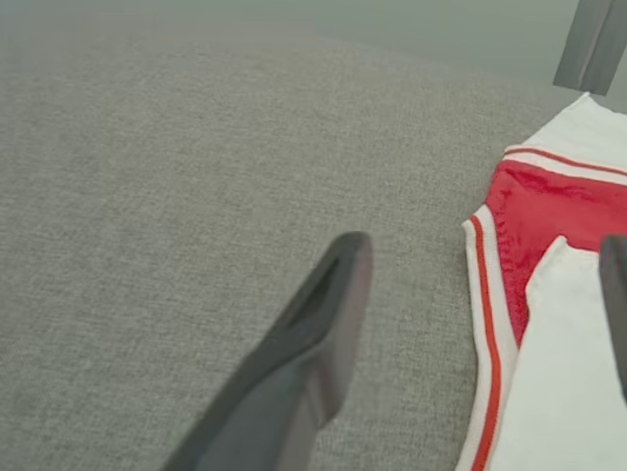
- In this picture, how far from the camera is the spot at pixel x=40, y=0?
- ~81.9 centimetres
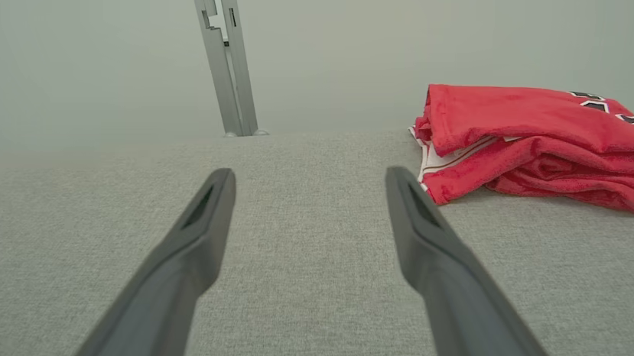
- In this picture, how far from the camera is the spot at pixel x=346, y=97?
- ~80.8 centimetres
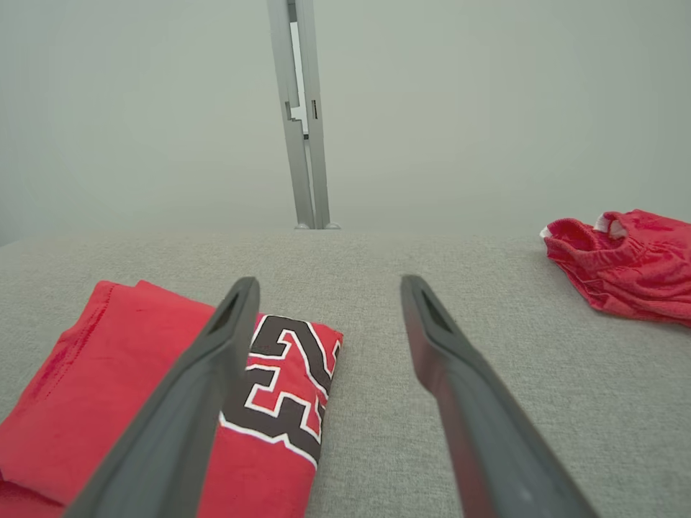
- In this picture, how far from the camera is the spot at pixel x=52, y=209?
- ~89.8 centimetres
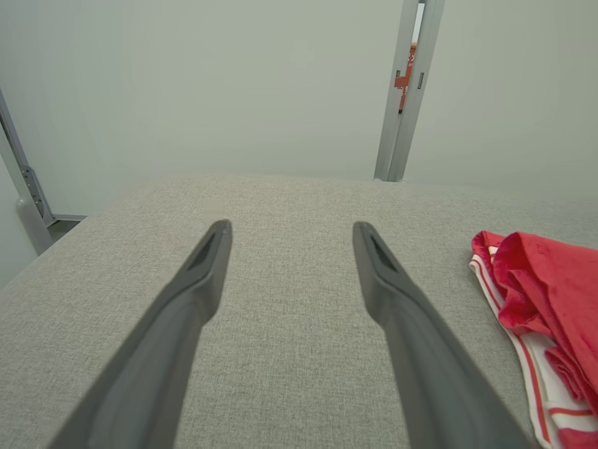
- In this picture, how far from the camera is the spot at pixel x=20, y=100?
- ~71.6 centimetres
